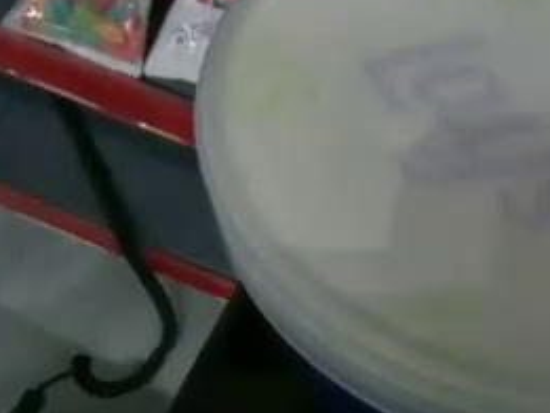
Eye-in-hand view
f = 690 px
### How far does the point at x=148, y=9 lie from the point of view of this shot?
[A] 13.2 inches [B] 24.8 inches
B

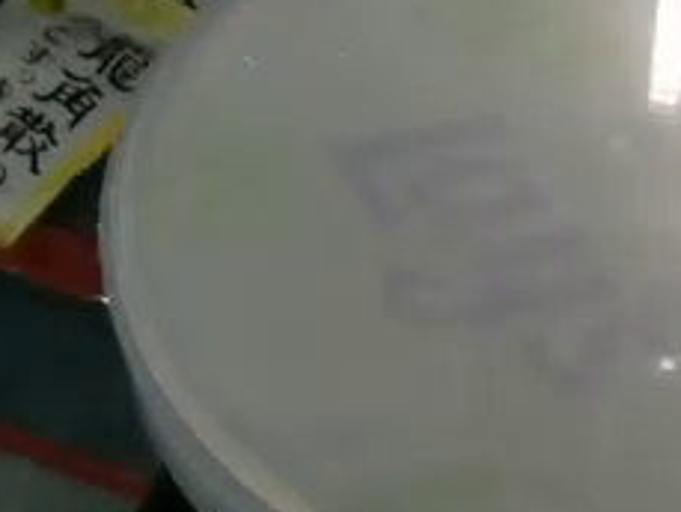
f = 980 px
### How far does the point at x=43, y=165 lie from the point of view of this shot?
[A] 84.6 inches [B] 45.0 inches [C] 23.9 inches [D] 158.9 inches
C

